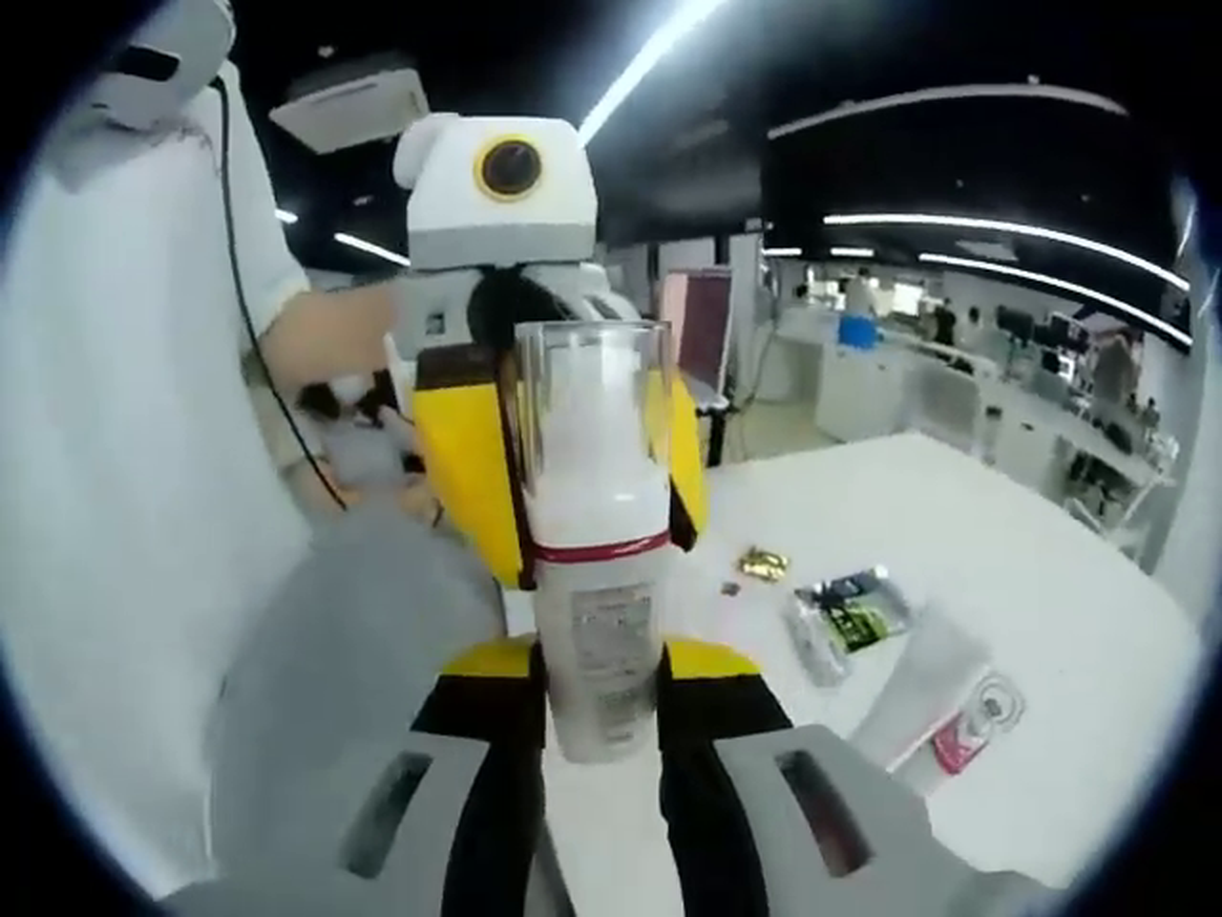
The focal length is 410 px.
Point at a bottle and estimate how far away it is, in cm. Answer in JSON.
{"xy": [596, 377], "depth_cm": 6.8}
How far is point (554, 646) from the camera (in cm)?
8.1
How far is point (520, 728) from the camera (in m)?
0.07
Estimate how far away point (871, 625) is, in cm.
36.4
